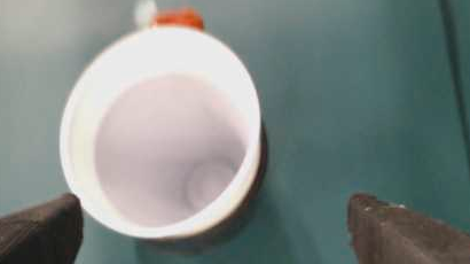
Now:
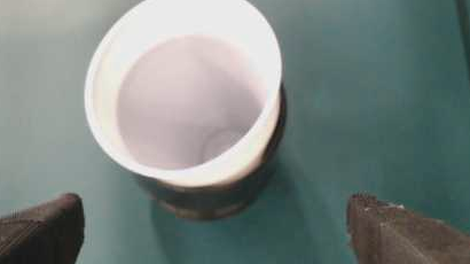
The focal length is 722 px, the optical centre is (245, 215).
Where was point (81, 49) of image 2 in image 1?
[56, 76]
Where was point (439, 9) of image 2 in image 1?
[425, 22]
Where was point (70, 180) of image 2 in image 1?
hidden
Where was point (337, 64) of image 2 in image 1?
[321, 84]
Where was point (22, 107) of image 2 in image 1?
out of view
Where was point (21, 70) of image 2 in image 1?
out of view
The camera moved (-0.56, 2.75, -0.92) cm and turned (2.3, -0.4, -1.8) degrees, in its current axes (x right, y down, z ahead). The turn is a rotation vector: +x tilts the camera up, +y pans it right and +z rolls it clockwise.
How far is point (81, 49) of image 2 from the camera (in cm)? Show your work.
Match in image 1: (56, 76)
Lens distortion: small
Without the rotation = (56, 76) rotated by (-2.3, 0.4, 1.8) degrees = (67, 100)
Disparity in y = 100 - 49 = 51 px
Pixels from centre = 100 - 215 = -115 px
Depth = (focal length * move down - pixels from centre * move ahead) / disparity = (722 * 2.75 - (-115) * (-0.92)) / 51 = (1985.5 - 105.8) / 51 = 1879.7 / 51 = 36.9 cm
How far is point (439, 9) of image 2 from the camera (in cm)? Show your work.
Match in image 1: (425, 22)
Lens distortion: small
Without the rotation = (425, 22) rotated by (-2.3, 0.4, 1.8) degrees = (434, 58)
Disparity in y = 58 - 9 = 49 px
Pixels from centre = 58 - 215 = -157 px
Depth = (focal length * move down - pixels from centre * move ahead) / disparity = (722 * 2.75 - (-157) * (-0.92)) / 49 = (1985.5 - 144.44) / 49 = 1841.06 / 49 = 37.6 cm
